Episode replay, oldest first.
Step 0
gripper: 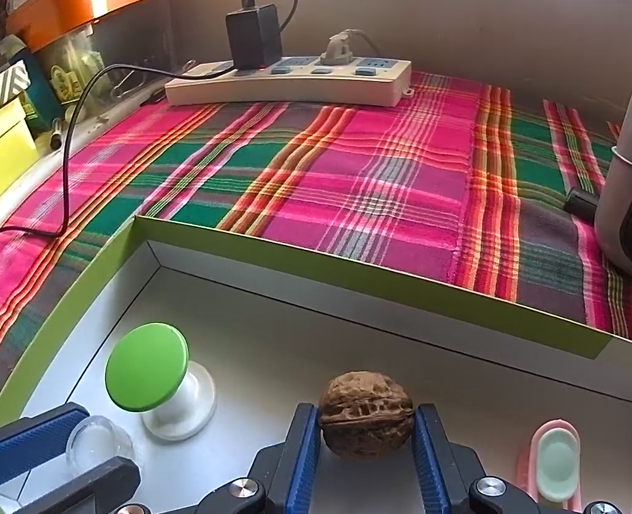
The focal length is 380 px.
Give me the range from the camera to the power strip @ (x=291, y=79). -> 32.2 cm
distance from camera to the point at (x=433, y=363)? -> 13.3 cm
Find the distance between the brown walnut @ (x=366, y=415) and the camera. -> 10.2 cm
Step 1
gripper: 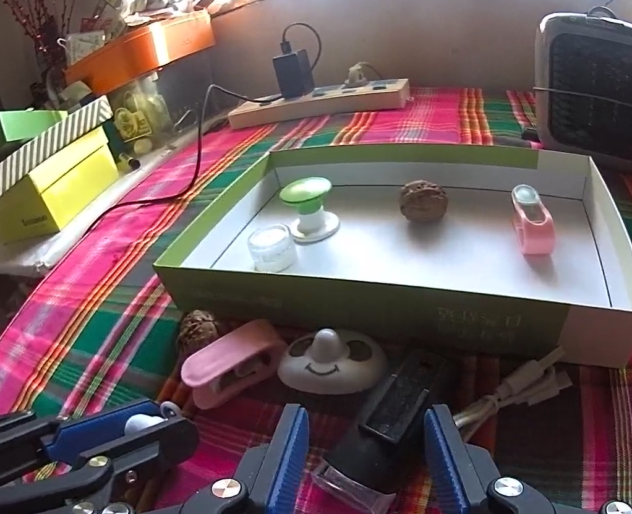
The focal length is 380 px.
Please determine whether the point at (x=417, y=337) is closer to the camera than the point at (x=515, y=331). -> no
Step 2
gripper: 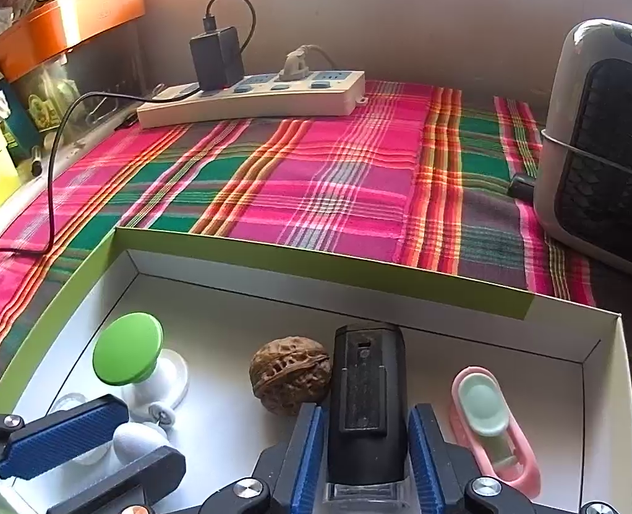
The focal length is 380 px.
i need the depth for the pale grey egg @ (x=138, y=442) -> 10.9 cm
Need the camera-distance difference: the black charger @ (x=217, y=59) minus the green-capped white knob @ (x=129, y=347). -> 22.2 cm
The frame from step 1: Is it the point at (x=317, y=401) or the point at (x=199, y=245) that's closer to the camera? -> the point at (x=317, y=401)
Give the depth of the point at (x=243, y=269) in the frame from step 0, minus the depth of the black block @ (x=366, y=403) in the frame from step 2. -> 4.9 cm
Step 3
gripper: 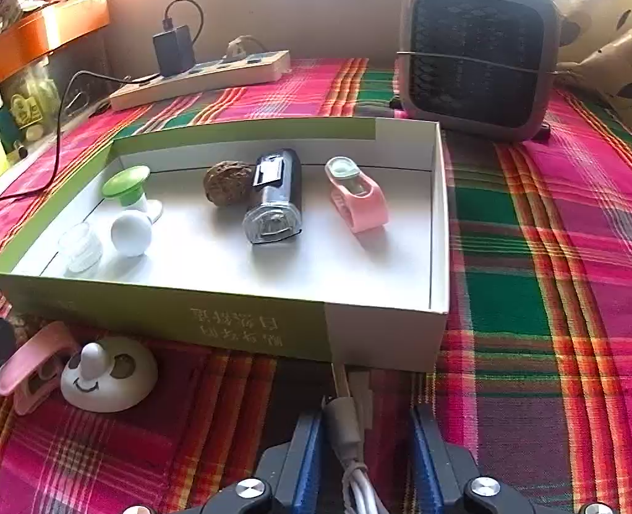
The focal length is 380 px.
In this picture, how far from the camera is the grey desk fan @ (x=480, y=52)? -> 22.6 cm
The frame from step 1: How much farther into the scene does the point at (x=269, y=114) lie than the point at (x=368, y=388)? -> 36.2 cm
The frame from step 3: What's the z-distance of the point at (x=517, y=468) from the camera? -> 10.0 cm
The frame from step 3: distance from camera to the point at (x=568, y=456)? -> 9.8 cm
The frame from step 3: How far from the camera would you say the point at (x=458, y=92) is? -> 25.0 cm
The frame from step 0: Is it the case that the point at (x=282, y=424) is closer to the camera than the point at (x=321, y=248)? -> yes
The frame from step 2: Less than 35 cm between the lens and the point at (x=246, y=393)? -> yes
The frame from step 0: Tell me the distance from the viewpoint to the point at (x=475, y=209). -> 19.9 cm
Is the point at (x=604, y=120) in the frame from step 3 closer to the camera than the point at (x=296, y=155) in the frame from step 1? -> no
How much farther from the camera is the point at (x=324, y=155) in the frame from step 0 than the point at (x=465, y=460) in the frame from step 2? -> 17.1 cm
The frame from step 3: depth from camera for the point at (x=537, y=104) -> 22.7 cm
